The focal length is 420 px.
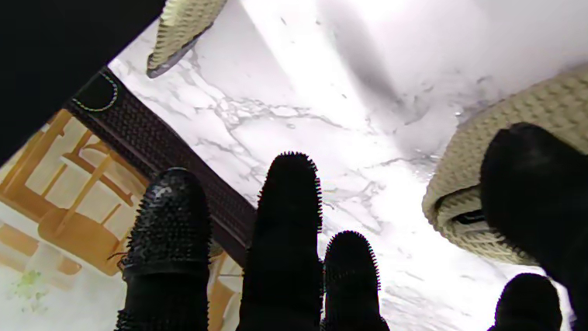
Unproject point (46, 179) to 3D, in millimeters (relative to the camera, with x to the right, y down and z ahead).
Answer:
(-338, 18, 638)

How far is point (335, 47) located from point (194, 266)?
98 mm

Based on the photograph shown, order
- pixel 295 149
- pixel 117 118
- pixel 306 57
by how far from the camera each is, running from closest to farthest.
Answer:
pixel 306 57 → pixel 295 149 → pixel 117 118

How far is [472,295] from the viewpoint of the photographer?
30.7 centimetres

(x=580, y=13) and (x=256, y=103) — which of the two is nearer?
(x=580, y=13)

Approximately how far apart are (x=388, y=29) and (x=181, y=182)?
8.4 centimetres

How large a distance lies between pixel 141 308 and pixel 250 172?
244 millimetres

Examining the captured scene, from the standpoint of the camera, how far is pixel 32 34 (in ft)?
0.427

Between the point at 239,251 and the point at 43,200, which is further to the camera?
the point at 43,200

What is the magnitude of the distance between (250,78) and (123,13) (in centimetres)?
8.5

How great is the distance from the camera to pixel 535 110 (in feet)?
0.384

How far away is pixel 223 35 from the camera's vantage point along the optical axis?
20.4 centimetres

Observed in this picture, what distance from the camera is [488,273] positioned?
25.9 centimetres

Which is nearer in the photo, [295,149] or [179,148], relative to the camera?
[295,149]

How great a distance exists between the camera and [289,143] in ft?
0.863

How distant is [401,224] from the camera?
0.896 feet

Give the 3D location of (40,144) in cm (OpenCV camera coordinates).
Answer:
(-33.7, -2.8, 62.2)

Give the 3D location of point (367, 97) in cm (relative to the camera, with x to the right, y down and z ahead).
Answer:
(3.2, -2.9, 18.0)

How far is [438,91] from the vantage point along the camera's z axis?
0.152 metres

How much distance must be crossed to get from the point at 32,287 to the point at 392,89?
662 mm

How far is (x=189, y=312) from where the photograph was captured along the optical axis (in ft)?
0.362

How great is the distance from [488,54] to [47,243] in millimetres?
686

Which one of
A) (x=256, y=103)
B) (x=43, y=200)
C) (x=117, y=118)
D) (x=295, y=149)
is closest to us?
(x=256, y=103)
